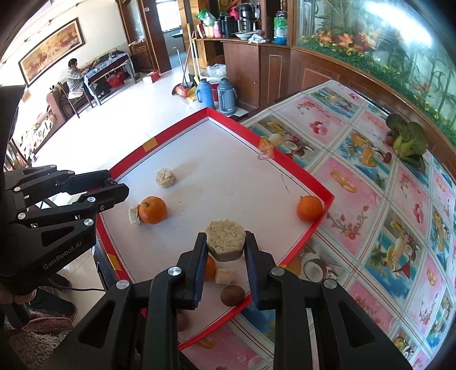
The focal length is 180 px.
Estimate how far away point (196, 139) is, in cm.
28.6
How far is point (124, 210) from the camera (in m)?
0.23
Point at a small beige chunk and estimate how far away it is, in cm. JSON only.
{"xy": [133, 215], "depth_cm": 19.8}
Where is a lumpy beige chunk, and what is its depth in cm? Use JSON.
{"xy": [165, 177], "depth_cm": 23.0}
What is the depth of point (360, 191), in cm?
22.7
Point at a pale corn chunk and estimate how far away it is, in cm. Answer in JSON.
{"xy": [225, 239], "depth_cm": 10.6}
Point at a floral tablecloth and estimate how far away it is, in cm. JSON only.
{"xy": [370, 227], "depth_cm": 19.4}
